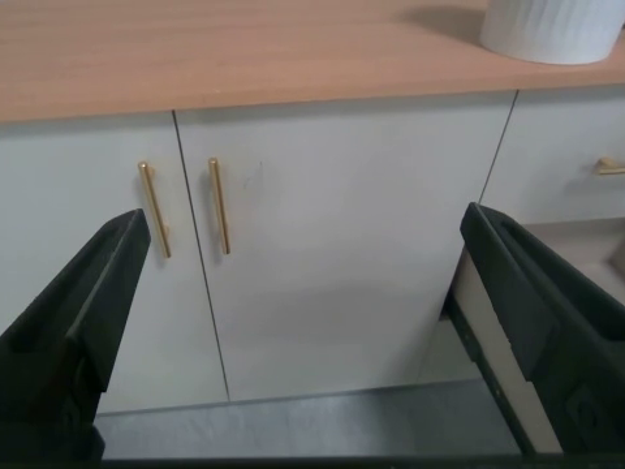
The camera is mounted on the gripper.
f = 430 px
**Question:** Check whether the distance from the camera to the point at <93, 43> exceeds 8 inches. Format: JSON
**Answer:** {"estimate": true}

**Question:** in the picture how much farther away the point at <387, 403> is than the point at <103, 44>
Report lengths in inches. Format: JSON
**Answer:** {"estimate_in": 18.3}

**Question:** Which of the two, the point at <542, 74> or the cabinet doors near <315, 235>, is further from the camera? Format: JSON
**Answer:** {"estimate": "cabinet doors near <315, 235>"}

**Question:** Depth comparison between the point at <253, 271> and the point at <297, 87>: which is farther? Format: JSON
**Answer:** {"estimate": "point at <253, 271>"}

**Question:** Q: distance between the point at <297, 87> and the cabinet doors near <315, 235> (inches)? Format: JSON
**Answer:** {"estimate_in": 8.3}

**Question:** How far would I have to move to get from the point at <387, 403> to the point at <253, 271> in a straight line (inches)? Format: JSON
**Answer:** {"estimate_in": 21.5}

